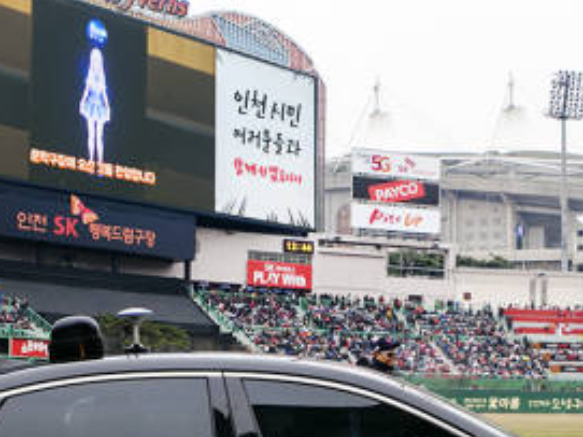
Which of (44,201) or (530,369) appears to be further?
(530,369)

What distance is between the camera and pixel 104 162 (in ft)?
173

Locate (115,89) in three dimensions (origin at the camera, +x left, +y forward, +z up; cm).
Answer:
(864, 5327, 625)

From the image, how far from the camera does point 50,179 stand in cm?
5070

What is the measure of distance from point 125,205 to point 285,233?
12.5 m

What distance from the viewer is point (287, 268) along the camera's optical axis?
65.5 meters

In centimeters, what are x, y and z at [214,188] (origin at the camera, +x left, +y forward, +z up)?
(414, 5764, 156)

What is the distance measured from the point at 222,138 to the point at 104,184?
26.7 ft

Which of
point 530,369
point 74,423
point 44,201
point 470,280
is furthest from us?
point 470,280

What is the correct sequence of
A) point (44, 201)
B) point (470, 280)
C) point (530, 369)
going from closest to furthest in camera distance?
1. point (44, 201)
2. point (530, 369)
3. point (470, 280)

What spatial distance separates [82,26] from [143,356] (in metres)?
49.8

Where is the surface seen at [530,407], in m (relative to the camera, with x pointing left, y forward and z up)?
(-10.64, 46.93, -8.42)

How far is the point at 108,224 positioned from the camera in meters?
53.8

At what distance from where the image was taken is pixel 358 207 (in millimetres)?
79637

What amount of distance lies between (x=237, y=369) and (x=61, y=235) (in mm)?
48740

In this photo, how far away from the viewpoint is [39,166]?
5032 centimetres

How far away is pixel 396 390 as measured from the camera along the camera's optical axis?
4.04 m

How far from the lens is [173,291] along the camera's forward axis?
59.0m

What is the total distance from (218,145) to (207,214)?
3.80 meters

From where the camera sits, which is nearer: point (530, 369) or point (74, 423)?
point (74, 423)

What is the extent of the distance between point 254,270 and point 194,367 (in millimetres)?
60237

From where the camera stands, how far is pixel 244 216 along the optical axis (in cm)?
5909
